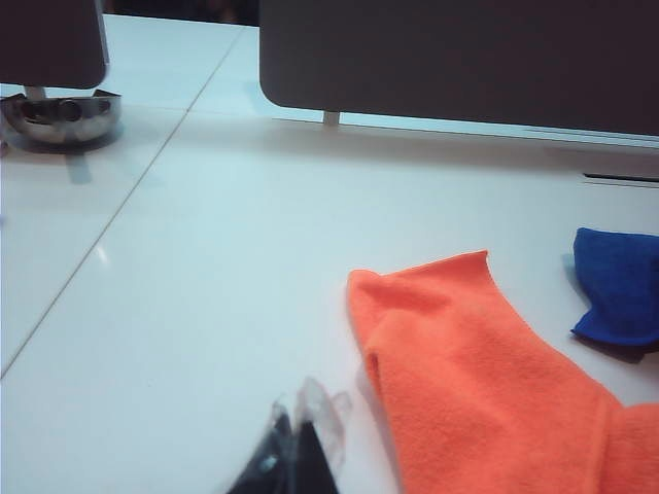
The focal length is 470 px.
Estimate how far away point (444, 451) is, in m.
0.227
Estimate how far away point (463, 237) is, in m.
0.443
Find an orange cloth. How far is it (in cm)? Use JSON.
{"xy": [492, 414], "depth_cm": 24.6}
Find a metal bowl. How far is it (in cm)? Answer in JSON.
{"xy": [54, 120], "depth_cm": 49.1}
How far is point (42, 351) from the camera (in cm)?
28.2
